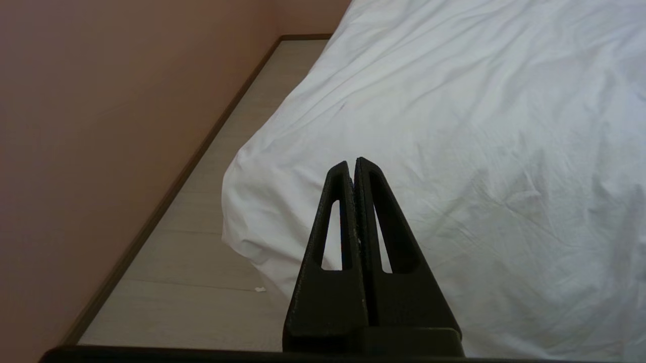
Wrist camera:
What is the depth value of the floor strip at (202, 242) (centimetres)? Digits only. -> 114.5
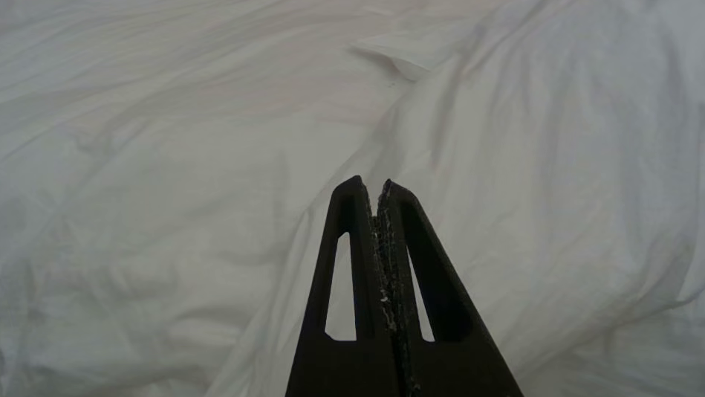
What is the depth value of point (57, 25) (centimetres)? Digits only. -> 72.9
